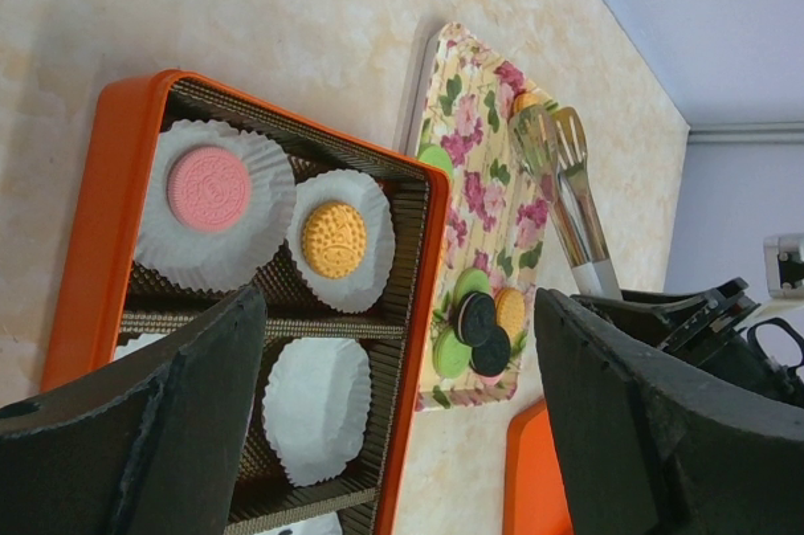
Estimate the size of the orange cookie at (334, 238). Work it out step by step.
Actual size ≈ 4.8 cm
Edge pixels: (334, 201), (334, 278)
Size in the image = 278 − 201 = 77 px
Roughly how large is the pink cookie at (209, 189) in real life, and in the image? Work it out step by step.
Actual size ≈ 4.3 cm
Edge pixels: (209, 147), (209, 232)
Size in the image = 232 − 147 = 85 px
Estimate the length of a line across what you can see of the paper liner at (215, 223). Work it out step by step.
Actual size ≈ 8.3 cm
Edge pixels: (202, 289), (234, 128)
Size in the image = √((234 − 202)² + (289 − 128)²) = 164 px
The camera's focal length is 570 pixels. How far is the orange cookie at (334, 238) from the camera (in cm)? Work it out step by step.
Distance = focal length × actual size ÷ size in the image = 570 × 4.8 ÷ 77 = 35.5 cm
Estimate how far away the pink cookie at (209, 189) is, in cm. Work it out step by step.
Distance = focal length × actual size ÷ size in the image = 570 × 4.3 ÷ 85 = 28.8 cm
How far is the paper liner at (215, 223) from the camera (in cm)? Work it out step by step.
Distance = focal length × actual size ÷ size in the image = 570 × 8.3 ÷ 164 = 28.8 cm
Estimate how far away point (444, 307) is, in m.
0.47
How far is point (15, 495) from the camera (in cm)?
5.4
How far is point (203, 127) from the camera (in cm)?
28.0
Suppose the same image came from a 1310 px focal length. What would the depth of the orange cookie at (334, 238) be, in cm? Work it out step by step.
Distance = focal length × actual size ÷ size in the image = 1310 × 4.8 ÷ 77 = 81.7 cm
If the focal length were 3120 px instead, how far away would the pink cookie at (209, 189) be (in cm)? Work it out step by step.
Distance = focal length × actual size ÷ size in the image = 3120 × 4.3 ÷ 85 = 157.8 cm
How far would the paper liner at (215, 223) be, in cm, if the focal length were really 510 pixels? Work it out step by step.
Distance = focal length × actual size ÷ size in the image = 510 × 8.3 ÷ 164 = 25.8 cm
